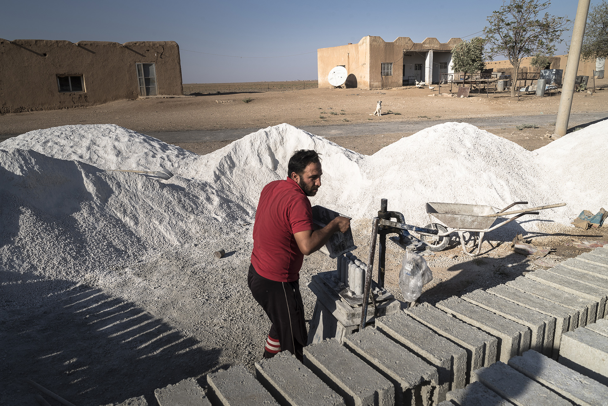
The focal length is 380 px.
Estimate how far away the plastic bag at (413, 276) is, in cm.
251.4
